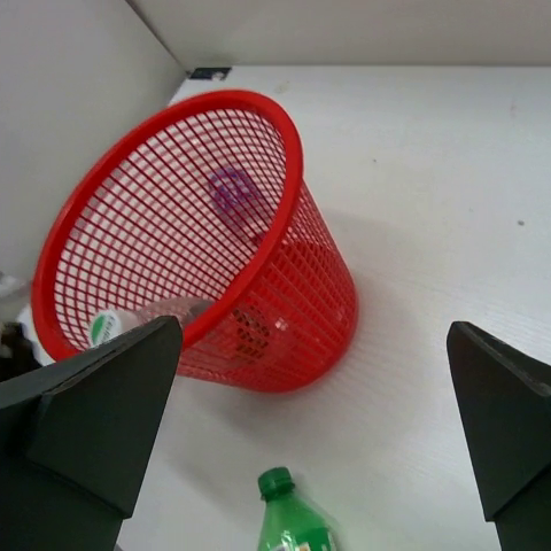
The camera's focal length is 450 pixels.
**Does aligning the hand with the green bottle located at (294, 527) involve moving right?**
no

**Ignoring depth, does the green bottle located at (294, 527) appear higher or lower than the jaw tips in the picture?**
lower

